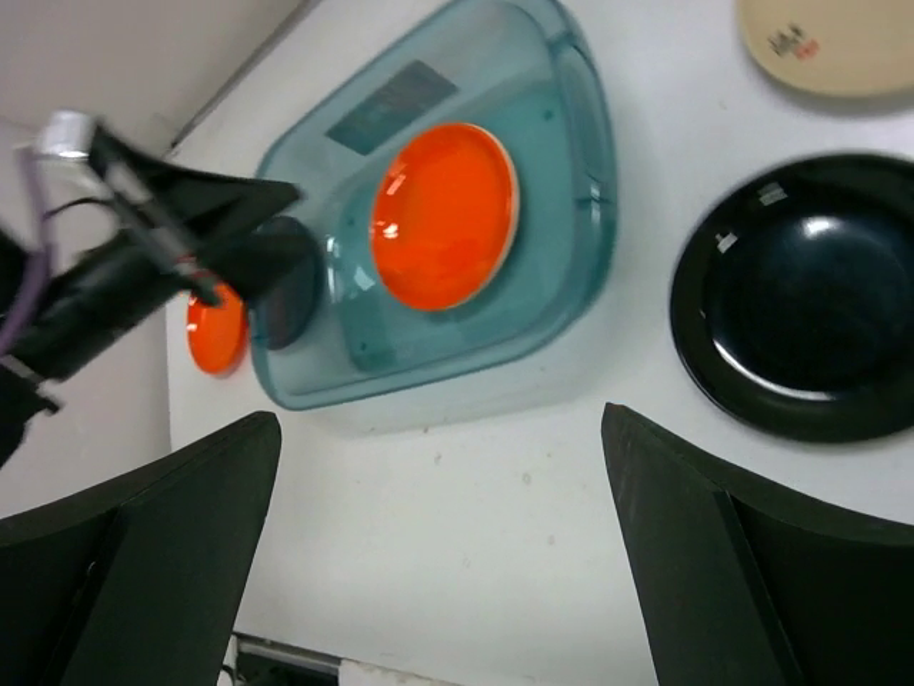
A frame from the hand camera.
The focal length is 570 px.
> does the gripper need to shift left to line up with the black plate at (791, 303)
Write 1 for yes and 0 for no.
0
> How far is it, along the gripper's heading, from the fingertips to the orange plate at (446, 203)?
11.8 inches
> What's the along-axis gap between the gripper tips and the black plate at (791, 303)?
5.1 inches
